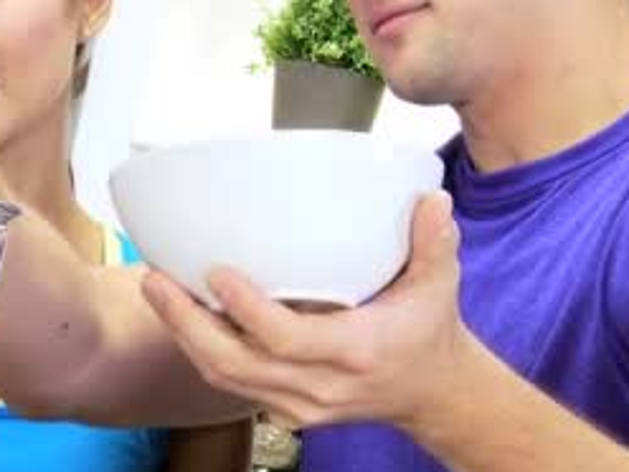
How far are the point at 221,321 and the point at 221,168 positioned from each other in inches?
2.8

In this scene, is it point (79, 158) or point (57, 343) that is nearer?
point (57, 343)

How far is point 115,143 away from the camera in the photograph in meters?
2.32

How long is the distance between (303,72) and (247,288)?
56.8 inches

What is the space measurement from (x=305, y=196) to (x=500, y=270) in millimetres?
442

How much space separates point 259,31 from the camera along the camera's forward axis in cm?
231

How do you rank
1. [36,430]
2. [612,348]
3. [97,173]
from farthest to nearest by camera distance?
1. [97,173]
2. [36,430]
3. [612,348]

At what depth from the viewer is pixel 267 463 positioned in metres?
2.31

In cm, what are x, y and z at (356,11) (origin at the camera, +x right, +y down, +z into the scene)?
(3, -14, 130)

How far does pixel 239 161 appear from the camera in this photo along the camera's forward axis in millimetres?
754

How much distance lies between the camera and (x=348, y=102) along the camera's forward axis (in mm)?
2191

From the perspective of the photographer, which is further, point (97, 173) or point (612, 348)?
point (97, 173)

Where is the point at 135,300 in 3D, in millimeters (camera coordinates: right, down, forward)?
(-109, 40, 1238)

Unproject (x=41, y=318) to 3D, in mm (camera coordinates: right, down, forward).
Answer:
(-153, 46, 1132)

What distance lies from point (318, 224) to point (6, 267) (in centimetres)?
37

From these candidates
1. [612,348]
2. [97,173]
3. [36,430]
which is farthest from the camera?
[97,173]

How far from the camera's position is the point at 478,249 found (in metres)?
1.21

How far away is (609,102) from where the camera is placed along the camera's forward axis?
1.25 m

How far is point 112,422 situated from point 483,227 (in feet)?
0.84

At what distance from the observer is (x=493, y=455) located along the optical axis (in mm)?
871

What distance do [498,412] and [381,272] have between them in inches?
4.4

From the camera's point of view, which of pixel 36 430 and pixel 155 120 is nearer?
pixel 36 430

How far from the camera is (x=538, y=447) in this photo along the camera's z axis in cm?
87
